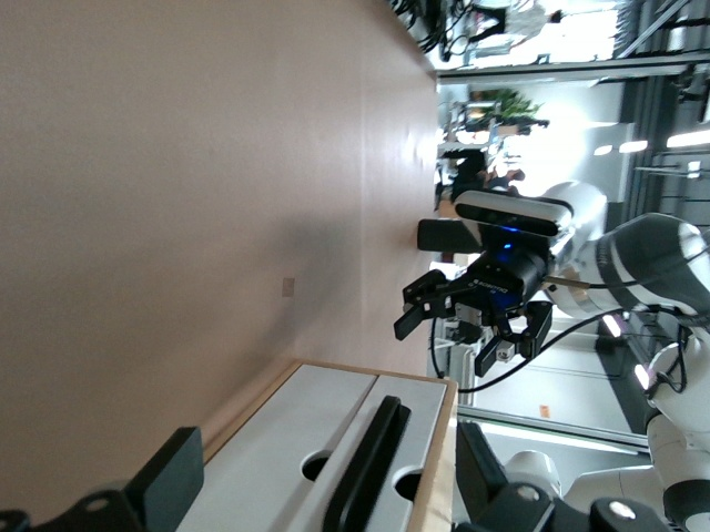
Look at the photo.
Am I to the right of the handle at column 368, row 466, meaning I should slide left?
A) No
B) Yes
A)

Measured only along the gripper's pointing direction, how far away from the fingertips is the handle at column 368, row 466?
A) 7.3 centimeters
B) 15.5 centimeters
B)

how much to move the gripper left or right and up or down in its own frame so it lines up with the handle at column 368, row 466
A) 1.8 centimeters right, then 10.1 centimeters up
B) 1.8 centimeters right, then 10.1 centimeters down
B)

